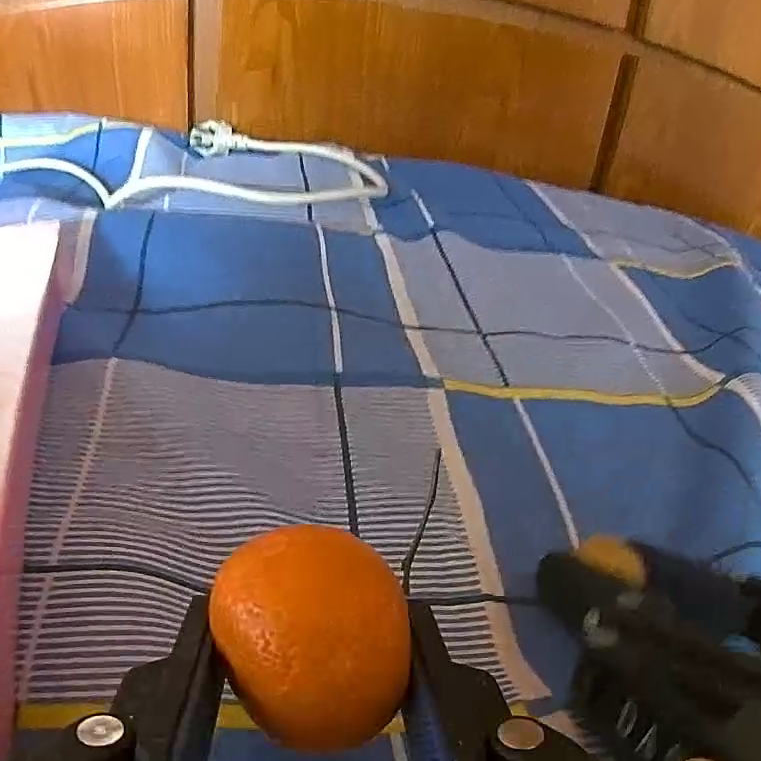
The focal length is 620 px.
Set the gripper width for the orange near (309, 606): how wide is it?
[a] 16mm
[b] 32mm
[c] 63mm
[b] 32mm
